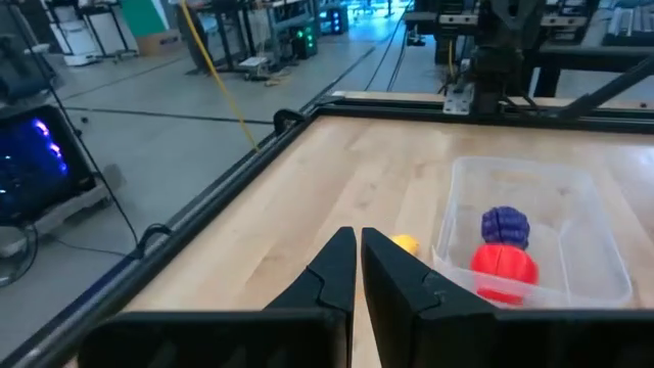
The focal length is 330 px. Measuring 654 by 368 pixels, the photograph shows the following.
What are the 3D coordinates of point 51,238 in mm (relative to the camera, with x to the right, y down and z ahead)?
(-1575, 291, 1853)

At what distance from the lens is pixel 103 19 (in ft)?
17.838

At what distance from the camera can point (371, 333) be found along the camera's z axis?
0.310 m

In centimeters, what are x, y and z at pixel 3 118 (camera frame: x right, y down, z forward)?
(-166.5, -35.3, 167.5)

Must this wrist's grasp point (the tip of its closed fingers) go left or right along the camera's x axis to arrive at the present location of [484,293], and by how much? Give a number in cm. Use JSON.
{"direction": "right", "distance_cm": 12.0}

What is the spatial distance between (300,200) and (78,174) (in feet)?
6.941

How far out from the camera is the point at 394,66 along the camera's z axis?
3968mm

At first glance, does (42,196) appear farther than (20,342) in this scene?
Yes

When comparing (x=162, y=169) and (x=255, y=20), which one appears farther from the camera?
(x=255, y=20)

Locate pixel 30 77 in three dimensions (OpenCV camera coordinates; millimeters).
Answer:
(-2240, -822, 2449)

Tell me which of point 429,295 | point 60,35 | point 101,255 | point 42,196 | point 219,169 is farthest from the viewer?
point 60,35

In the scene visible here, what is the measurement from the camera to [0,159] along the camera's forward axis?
1.685 m

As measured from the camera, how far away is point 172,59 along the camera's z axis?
5724 mm

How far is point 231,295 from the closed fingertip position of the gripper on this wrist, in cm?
29.7

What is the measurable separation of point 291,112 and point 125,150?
2.711m

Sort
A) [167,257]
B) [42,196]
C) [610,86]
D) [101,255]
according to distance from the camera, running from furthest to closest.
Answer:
[42,196]
[101,255]
[610,86]
[167,257]

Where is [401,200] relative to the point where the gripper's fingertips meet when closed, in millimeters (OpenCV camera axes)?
(93, 1, 371)

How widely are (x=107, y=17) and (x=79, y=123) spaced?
3.023 meters

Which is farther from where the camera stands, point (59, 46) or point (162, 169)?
point (59, 46)

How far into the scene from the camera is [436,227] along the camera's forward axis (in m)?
0.427

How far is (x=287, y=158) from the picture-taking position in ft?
2.030

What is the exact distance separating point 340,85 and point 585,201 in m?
3.623

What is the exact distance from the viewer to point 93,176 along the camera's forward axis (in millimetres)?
2089

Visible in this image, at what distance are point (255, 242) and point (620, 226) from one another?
45.1cm

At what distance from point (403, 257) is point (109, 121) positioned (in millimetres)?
4268

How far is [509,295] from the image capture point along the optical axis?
26.7cm

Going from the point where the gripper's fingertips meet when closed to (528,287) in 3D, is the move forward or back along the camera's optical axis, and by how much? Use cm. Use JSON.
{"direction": "forward", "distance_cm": 14.4}
